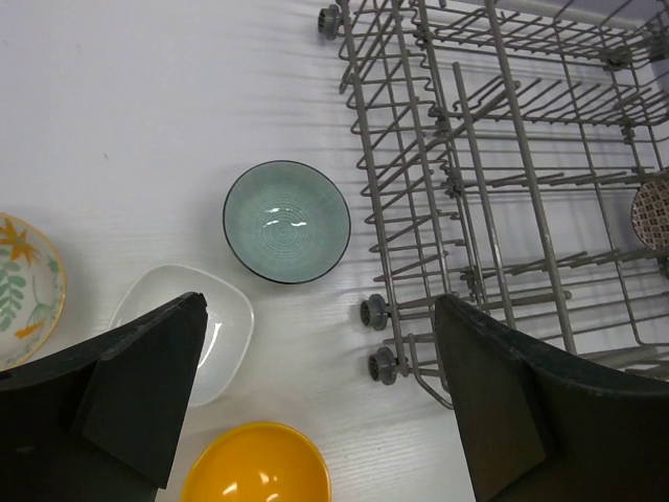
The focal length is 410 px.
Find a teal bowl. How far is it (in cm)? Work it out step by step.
Location: (285, 221)
Edges: (223, 222), (350, 222)
Size in the image = 350 − 223 = 127 px
Actual size ≈ 11.3 cm
Depth = focal length × actual size / size in the image = 410 × 11.3 / 127 = 36.5 cm
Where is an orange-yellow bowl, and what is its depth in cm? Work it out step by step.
Location: (257, 476)
Edges: (195, 461), (324, 461)
Size in the image = 324 − 195 = 129 px
Actual size ≈ 9.7 cm
Depth = focal length × actual size / size in the image = 410 × 9.7 / 129 = 30.8 cm
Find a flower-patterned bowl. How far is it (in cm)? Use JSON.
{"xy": [25, 288], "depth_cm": 32.8}
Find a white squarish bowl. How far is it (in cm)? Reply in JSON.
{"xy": [224, 319], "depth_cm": 36.0}
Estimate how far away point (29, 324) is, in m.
0.32
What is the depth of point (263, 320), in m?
0.38
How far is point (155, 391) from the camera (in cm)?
10.9
